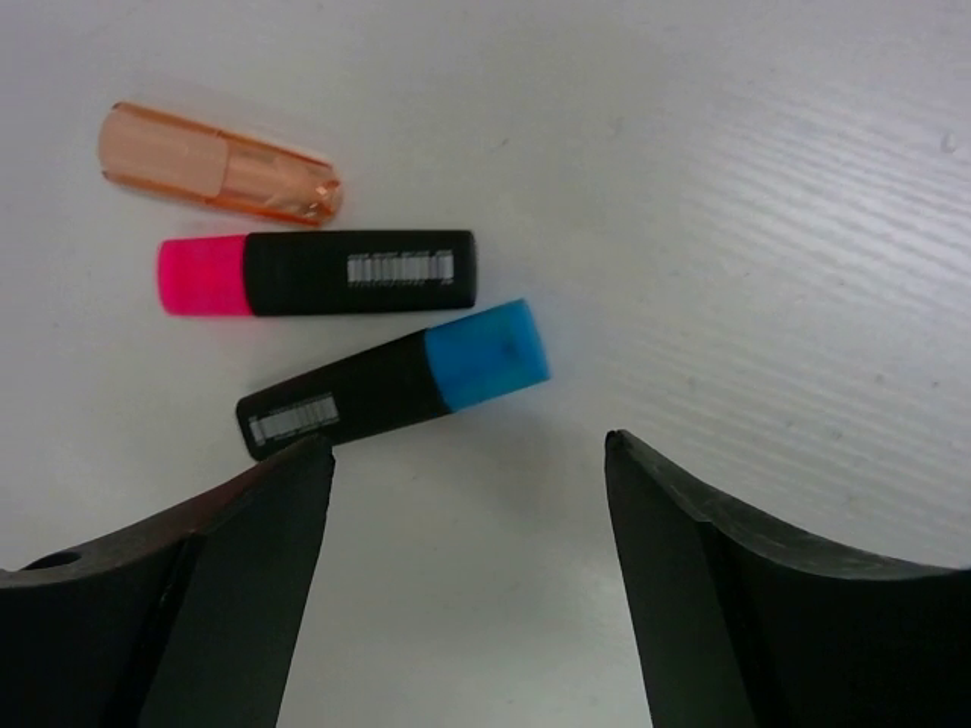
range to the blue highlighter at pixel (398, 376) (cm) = 18.3
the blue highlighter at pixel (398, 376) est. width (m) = 0.026
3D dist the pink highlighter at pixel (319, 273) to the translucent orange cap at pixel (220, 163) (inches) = 1.9
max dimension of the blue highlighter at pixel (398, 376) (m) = 0.103
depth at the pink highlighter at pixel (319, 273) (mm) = 188
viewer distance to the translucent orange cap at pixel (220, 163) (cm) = 19.1
